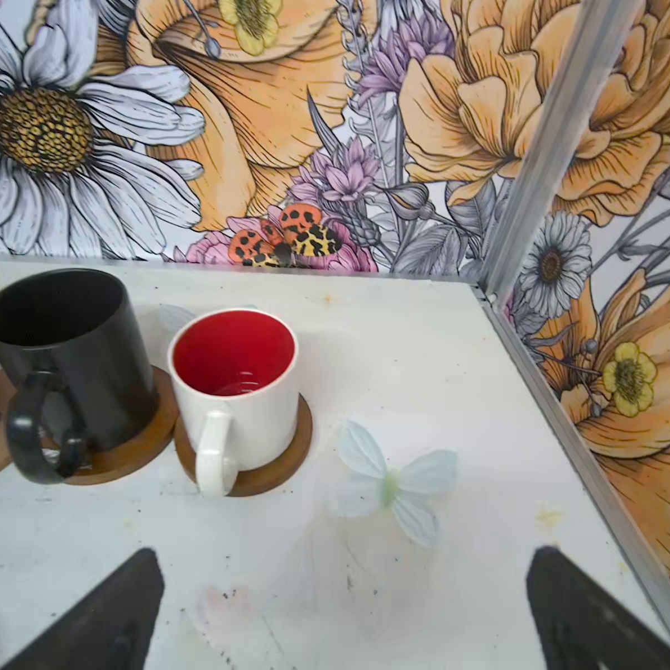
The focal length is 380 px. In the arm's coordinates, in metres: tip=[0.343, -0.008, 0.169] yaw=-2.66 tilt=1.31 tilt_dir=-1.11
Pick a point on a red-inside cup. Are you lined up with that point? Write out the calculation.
Red-inside cup: pixel (243, 417)
Going straight down, the gripper lands: below the image
Error right in the image: about -0.052 m
Error up in the image: about 0.112 m
Image right, in the arm's axes = (cos(yaw), sin(yaw)) = (cos(-2.66), sin(-2.66)) = (-0.886, -0.463)
Image up, in the arm's axes = (-sin(yaw), cos(yaw)) = (0.463, -0.886)
Move = error right * image right + error up * image up = -0.052 * (-0.886, -0.463) + 0.112 * (0.463, -0.886) = (0.098, -0.075) m
New position = tip + move = (0.343, -0.008) + (0.098, -0.075) = (0.441, -0.083) m
Distance to move = sqrt(0.098^2 + (-0.075)^2) = 0.123 m
Lined up (within 0.02 m)? 0.123 >= 0.02, so no
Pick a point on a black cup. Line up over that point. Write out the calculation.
Black cup: pixel (75, 359)
Going straight down, the gripper lands: below the image
Error right in the image: about -0.152 m
Error up in the image: about 0.129 m
Image right, in the arm's axes = (cos(yaw), sin(yaw)) = (cos(-2.66), sin(-2.66)) = (-0.886, -0.463)
Image up, in the arm's axes = (-sin(yaw), cos(yaw)) = (0.463, -0.886)
Move = error right * image right + error up * image up = -0.152 * (-0.886, -0.463) + 0.129 * (0.463, -0.886) = (0.194, -0.044) m
New position = tip + move = (0.343, -0.008) + (0.194, -0.044) = (0.537, -0.052) m
Distance to move = sqrt(0.194^2 + (-0.044)^2) = 0.199 m
Lined up already (within 0.02 m)? 0.199 >= 0.02, so no
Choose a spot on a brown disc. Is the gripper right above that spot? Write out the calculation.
Brown disc: pixel (278, 469)
Going straight down, the gripper lands: below the image
Error right in the image: about -0.032 m
Error up in the image: about 0.120 m
Image right, in the arm's axes = (cos(yaw), sin(yaw)) = (cos(-2.66), sin(-2.66)) = (-0.886, -0.463)
Image up, in the arm's axes = (-sin(yaw), cos(yaw)) = (0.463, -0.886)
Move = error right * image right + error up * image up = -0.032 * (-0.886, -0.463) + 0.120 * (0.463, -0.886) = (0.084, -0.092) m
New position = tip + move = (0.343, -0.008) + (0.084, -0.092) = (0.427, -0.100) m
Distance to move = sqrt(0.084^2 + (-0.092)^2) = 0.125 m
Lined up (within 0.02 m)? 0.125 >= 0.02, so no
